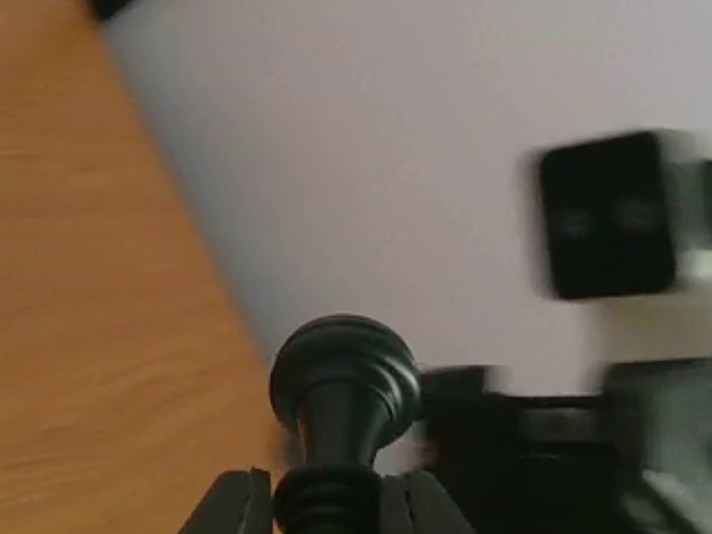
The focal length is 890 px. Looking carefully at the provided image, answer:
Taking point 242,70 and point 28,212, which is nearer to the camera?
point 28,212

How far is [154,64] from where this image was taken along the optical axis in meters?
0.904

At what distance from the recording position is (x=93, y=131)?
0.735m

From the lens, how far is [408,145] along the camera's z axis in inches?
31.90

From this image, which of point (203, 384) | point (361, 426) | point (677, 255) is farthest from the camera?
point (203, 384)

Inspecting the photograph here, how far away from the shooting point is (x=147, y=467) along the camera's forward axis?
588 millimetres

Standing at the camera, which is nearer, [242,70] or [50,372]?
[50,372]

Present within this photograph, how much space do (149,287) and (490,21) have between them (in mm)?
377

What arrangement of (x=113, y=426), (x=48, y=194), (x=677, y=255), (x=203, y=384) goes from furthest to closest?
(x=203, y=384), (x=48, y=194), (x=113, y=426), (x=677, y=255)

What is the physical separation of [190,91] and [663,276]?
73.7 centimetres

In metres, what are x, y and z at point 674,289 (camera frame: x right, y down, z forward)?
(0.077, 0.005, 0.218)

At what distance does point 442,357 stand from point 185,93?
0.371 m

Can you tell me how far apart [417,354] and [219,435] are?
218 millimetres

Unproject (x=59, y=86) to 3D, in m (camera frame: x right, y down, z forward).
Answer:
(-0.251, -0.153, 0.726)

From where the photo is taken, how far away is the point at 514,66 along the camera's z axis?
77.3cm

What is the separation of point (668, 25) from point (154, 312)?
18.83 inches

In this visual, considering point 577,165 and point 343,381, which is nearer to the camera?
point 343,381

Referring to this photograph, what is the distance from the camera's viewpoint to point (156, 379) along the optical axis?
2.105 ft

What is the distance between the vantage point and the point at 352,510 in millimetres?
86

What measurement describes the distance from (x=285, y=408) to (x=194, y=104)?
0.810m

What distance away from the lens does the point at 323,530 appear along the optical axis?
0.083m

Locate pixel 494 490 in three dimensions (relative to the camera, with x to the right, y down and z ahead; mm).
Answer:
(34, 54, 220)

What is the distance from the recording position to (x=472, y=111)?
2.587 ft
